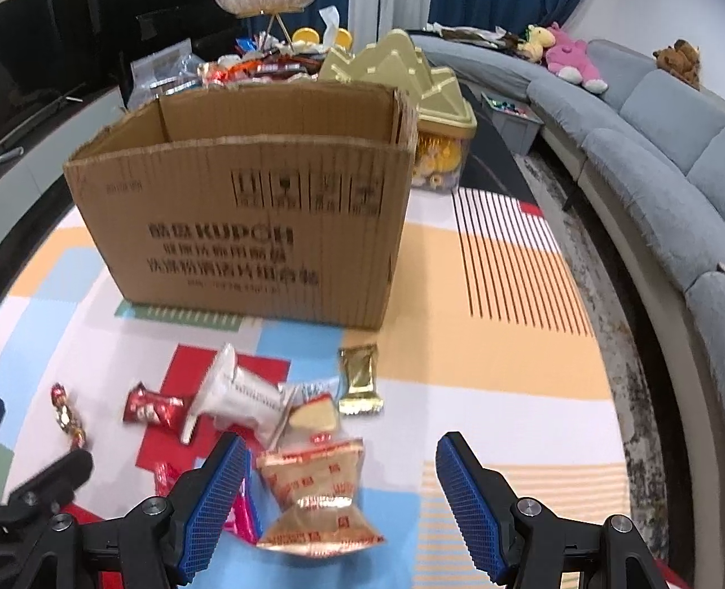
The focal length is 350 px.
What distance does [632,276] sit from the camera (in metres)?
0.78

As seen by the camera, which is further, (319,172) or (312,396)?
(312,396)

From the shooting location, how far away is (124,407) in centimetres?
20.9

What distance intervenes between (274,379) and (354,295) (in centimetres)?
8.3

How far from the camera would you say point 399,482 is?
0.20 meters

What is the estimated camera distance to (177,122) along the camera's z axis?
0.27m

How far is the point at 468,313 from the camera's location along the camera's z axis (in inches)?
11.55

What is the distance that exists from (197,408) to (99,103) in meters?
1.68

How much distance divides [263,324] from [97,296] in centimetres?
18.9

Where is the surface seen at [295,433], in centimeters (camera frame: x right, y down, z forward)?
(-4.2, 8.6, 20.1)

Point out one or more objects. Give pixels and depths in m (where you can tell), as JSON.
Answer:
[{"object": "open cardboard box", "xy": [246, 225], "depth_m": 0.195}, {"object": "white pouch", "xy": [237, 394], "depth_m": 0.188}, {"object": "orange-gold snack bag", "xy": [316, 498], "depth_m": 0.147}, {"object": "small gold packet", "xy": [361, 379], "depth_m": 0.232}, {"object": "gold tin", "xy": [426, 83], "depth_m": 0.336}, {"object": "grey sofa", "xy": [675, 140]}]

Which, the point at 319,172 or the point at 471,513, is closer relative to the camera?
the point at 471,513

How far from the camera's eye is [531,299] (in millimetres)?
314

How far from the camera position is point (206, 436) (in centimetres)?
20.4

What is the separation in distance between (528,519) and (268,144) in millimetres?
181

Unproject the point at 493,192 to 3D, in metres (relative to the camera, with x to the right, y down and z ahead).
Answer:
(0.180, -0.145, 0.443)

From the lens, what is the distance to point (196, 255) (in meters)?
0.22

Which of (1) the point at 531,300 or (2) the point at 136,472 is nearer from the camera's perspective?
(2) the point at 136,472
